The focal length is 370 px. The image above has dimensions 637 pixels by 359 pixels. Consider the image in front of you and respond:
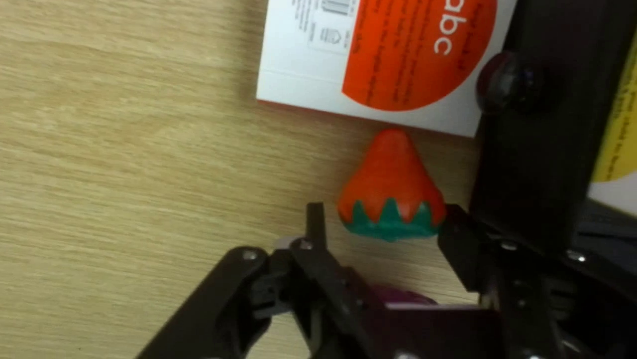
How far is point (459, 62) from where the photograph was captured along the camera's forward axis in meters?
0.156

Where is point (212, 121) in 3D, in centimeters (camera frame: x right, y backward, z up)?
(-4.9, -16.8, 2.7)

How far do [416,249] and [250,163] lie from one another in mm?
95

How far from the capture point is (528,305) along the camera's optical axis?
88 mm

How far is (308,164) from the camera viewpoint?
17.6 centimetres

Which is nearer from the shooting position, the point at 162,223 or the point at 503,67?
the point at 503,67

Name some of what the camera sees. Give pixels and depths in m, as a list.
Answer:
- black box (527, 150): 0.137 m
- red disc (418, 55): 0.154 m
- red fruit plush toy (393, 170): 0.152 m

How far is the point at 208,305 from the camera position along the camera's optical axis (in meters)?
0.093

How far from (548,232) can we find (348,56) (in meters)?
0.099

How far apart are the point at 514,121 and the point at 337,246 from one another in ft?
0.322

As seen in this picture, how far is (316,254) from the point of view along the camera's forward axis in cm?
11.8

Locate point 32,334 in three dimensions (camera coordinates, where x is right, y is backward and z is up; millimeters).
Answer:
(-144, -184, -77)

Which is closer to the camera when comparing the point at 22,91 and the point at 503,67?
the point at 503,67

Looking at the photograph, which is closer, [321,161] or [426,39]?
[426,39]

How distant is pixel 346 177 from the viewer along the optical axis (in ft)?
0.586

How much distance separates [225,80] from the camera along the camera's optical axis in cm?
16.5

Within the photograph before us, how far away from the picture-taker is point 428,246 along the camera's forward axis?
190mm

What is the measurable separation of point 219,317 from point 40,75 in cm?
14.3
